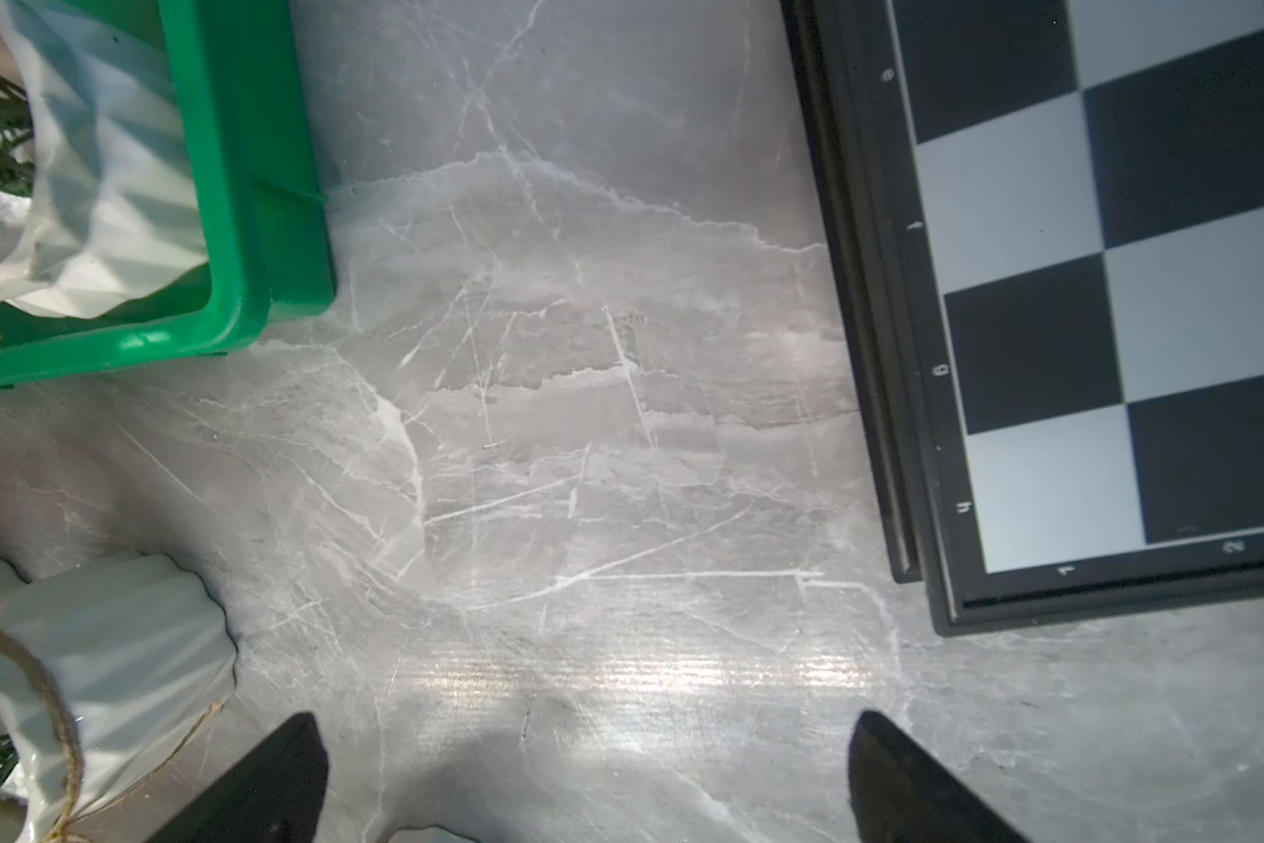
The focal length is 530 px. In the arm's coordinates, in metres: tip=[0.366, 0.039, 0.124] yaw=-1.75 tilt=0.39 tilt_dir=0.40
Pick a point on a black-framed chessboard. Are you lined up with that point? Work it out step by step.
Black-framed chessboard: pixel (1157, 262)
Where the gripper would land: (655, 541)
Error right in the image: about 0.122 m
Error up in the image: about 0.086 m
Image right, in the arm's axes = (cos(yaw), sin(yaw)) = (cos(-1.75), sin(-1.75)) = (-0.178, -0.984)
Image up, in the arm's axes = (-sin(yaw), cos(yaw)) = (0.984, -0.178)
Move = error right * image right + error up * image up = 0.122 * (-0.178, -0.984) + 0.086 * (0.984, -0.178) = (0.063, -0.135) m
Goal = tip + move = (0.366, 0.039) + (0.063, -0.135) = (0.429, -0.096) m
Distance to move = sqrt(0.063^2 + (-0.135)^2) = 0.149 m
Lined up (within 0.02 m)? 0.149 >= 0.02, so no
